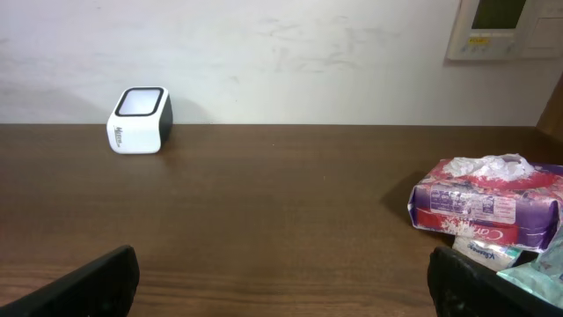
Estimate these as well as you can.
[request] Forward distance along the approach axis, fingertips to the tissue packet at [497, 256], in metres?
[reply] Approximately 0.145 metres
[request] Camera view: the tissue packet at [497, 256] left or right of the gripper?
[reply] Right
